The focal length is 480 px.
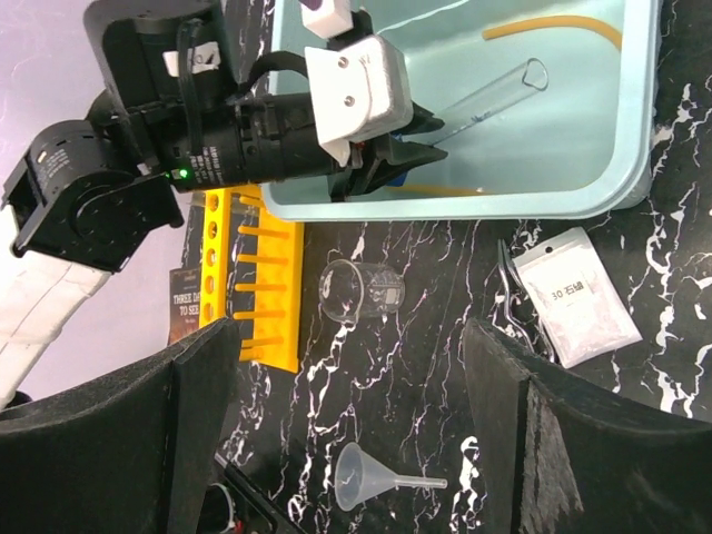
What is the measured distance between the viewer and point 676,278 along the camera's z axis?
1.065ft

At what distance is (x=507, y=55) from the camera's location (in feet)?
1.366

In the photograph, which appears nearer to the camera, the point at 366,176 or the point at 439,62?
the point at 366,176

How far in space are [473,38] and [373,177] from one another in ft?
0.598

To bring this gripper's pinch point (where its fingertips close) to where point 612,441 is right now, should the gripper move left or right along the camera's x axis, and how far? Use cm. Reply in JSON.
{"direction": "right", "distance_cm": 3.4}

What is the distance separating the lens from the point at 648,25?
21.7 centimetres

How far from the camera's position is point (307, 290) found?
0.586 meters

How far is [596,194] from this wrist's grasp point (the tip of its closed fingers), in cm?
15.2

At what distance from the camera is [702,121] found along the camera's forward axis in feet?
1.046

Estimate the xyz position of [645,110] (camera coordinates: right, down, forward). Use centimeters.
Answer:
(13.6, -7.3, 22.0)

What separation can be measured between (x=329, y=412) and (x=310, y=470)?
79 mm

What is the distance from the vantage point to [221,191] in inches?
21.86

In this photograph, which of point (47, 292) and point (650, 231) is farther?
point (650, 231)

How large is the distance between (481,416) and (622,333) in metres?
0.273

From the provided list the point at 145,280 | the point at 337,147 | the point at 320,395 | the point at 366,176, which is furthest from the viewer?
the point at 145,280

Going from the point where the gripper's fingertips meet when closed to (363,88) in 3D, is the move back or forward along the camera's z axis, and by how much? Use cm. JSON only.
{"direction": "forward", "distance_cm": 8.9}

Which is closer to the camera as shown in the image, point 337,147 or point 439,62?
point 337,147

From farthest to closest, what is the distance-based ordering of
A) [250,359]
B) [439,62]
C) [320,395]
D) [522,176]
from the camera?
[250,359] → [320,395] → [439,62] → [522,176]

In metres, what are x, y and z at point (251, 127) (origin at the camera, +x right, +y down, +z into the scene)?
(-0.064, -0.086, 0.300)

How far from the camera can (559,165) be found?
38.1 cm

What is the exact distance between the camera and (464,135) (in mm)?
443

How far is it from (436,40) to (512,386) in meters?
0.412

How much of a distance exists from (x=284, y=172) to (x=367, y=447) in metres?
0.325

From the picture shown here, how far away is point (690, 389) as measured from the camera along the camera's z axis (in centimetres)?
31.6

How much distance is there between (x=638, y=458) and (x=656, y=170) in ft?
1.149

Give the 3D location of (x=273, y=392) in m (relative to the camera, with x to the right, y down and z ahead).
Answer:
(-0.106, 0.161, 0.624)

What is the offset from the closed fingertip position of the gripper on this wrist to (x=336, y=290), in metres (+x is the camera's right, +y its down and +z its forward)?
(-0.018, 0.007, 0.376)
